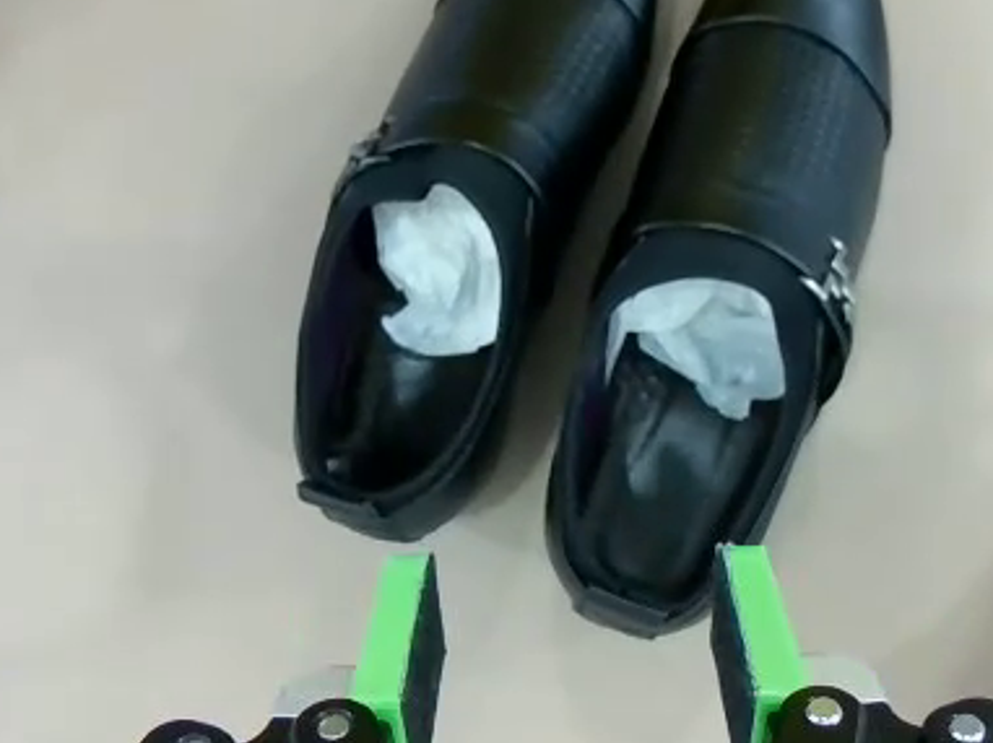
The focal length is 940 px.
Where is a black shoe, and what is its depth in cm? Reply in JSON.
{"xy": [508, 110], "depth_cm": 29.3}
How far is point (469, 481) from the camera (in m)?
0.300
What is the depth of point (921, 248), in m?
0.348
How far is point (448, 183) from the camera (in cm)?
27.9
